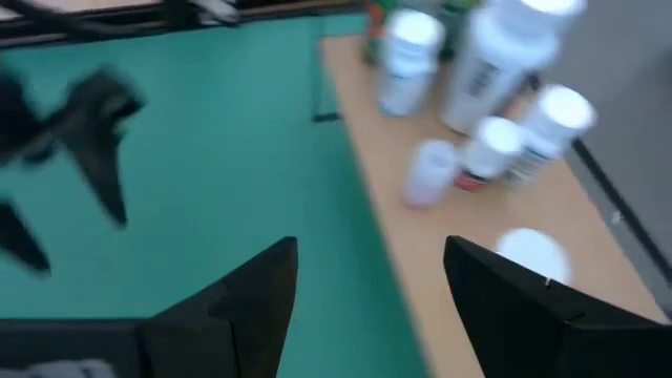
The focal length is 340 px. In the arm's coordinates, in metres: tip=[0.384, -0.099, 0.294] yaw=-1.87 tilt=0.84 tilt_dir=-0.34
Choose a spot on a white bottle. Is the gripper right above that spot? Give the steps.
White bottle: at (511, 40)
Where the gripper would land: (333, 333)
Offset right in the image ≈ 0.115 m
Offset up in the image ≈ 0.171 m
Image right, in the arm's axes = (cos(yaw), sin(yaw)) = (cos(-1.87), sin(-1.87)) = (-0.295, -0.956)
Image up, in the arm's axes = (-sin(yaw), cos(yaw)) = (0.956, -0.295)
Move = offset right × image right + offset up × image up = 0.115 × (-0.295, -0.956) + 0.171 × (0.956, -0.295) = (0.130, -0.160) m
Goal = tip + move = (0.384, -0.099) + (0.130, -0.160) = (0.514, -0.259) m
Distance to move = √(0.130² + (-0.160)²) = 0.206 m
Lined up (within 0.02 m)? 0.206 ≥ 0.02, so no
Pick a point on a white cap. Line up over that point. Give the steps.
White cap: at (494, 148)
Where the gripper would land: (333, 333)
Offset right in the image ≈ 0.108 m
Offset up in the image ≈ 0.109 m
Image right, in the arm's axes = (cos(yaw), sin(yaw)) = (cos(-1.87), sin(-1.87)) = (-0.295, -0.956)
Image up, in the arm's axes = (-sin(yaw), cos(yaw)) = (0.956, -0.295)
Move = offset right × image right + offset up × image up = 0.108 × (-0.295, -0.956) + 0.109 × (0.956, -0.295) = (0.072, -0.135) m
Goal = tip + move = (0.384, -0.099) + (0.072, -0.135) = (0.456, -0.234) m
Distance to move = √(0.072² + (-0.135)²) = 0.153 m
Lined up before moving (within 0.02 m)? 0.153 ≥ 0.02, so no
